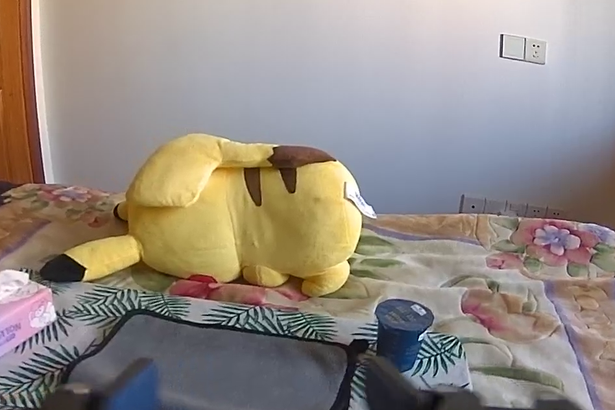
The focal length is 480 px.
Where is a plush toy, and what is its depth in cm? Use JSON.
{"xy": [215, 207], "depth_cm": 74.1}
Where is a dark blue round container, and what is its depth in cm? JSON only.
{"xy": [402, 321], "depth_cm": 52.0}
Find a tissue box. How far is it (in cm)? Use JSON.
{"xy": [20, 315], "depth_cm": 54.9}
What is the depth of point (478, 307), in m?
0.693
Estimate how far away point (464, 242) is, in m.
0.888
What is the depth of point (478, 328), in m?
0.639
